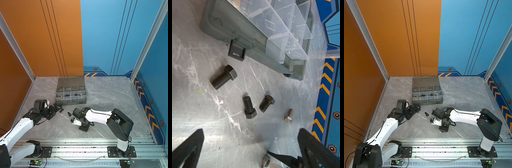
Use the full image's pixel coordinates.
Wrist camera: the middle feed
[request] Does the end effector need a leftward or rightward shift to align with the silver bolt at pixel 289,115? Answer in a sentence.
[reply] Relative to the gripper, the silver bolt at pixel 289,115 is on the right.
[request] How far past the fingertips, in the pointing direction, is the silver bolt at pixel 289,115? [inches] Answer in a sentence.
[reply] Only counting the approach direction, the silver bolt at pixel 289,115 is forward of the fingertip plane by 7.8 in.
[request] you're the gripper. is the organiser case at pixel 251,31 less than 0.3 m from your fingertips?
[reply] yes
